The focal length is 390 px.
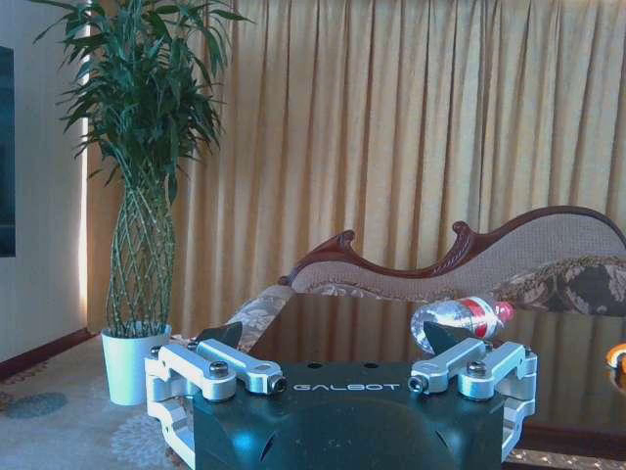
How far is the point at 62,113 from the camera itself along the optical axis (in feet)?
7.576

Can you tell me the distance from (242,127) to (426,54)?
4.071ft

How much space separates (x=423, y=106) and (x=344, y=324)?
211.4 centimetres

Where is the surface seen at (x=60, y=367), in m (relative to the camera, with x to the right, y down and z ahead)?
(-1.472, 0.735, 2.189)

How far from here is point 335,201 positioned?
2458mm

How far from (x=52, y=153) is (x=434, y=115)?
7.657 ft

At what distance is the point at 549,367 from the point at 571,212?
5.578 feet

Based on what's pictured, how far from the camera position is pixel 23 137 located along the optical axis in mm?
2092

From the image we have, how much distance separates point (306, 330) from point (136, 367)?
5.241ft

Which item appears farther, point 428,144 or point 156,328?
point 428,144

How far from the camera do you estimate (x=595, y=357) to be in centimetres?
50.1

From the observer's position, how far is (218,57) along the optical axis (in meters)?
2.038

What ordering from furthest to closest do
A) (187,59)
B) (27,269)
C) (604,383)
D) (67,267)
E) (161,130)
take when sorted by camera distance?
1. (67,267)
2. (27,269)
3. (187,59)
4. (161,130)
5. (604,383)

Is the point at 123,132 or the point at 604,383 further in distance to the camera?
the point at 123,132

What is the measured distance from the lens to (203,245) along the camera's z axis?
253.4cm

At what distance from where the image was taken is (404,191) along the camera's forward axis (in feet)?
7.898

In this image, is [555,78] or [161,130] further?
[555,78]

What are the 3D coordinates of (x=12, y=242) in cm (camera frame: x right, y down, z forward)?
(-141.2, 1.0, 176.7)

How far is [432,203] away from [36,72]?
7.949ft

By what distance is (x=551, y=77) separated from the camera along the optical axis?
91.29 inches

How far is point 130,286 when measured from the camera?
1968 mm

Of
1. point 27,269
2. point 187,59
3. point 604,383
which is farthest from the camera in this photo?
point 27,269

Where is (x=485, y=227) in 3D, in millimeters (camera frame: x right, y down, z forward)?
(1055, -78, 2373)
